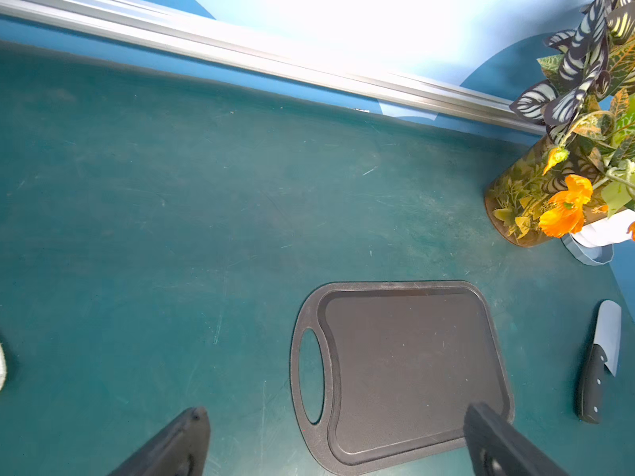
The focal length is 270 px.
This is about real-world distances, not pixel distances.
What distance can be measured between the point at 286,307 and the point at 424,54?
16.10 inches

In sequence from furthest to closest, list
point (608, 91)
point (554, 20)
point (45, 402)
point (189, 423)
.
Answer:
point (554, 20)
point (608, 91)
point (45, 402)
point (189, 423)

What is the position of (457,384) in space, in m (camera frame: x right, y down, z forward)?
(0.189, 0.185, 0.336)

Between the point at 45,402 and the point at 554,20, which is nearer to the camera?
the point at 45,402

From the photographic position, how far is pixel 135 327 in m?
0.28

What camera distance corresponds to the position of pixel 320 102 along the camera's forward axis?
466 millimetres

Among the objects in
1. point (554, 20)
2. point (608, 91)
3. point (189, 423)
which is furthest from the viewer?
point (554, 20)

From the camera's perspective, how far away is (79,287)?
286 millimetres

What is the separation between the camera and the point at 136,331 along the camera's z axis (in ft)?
0.93

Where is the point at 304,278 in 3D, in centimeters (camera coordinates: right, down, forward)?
(-1.5, 5.0, 34.2)

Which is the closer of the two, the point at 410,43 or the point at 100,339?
the point at 100,339

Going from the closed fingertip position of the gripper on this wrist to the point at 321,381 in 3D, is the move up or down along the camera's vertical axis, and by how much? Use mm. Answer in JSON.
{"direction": "down", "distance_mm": 101}

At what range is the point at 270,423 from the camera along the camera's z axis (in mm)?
276

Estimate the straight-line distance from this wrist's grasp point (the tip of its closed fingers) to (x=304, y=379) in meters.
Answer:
0.23

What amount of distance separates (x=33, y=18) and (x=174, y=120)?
15.3 cm

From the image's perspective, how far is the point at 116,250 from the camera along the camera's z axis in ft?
1.01

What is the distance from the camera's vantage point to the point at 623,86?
30.3 centimetres

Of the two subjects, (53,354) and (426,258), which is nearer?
(53,354)

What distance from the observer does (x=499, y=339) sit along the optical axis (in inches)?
14.84

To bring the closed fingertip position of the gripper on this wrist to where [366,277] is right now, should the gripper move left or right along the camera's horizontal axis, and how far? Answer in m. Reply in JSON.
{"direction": "right", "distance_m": 0.061}

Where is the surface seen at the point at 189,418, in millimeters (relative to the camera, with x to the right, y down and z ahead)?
(-39, 53, 84)

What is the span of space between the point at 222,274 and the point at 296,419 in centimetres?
17.2

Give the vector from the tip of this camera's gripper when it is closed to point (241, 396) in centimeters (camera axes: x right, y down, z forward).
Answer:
(-8.6, 10.1, 18.8)

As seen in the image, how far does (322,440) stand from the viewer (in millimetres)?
280

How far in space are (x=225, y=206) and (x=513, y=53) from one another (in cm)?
48.8

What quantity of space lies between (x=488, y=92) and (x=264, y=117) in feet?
1.29

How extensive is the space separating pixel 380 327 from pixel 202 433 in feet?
0.94
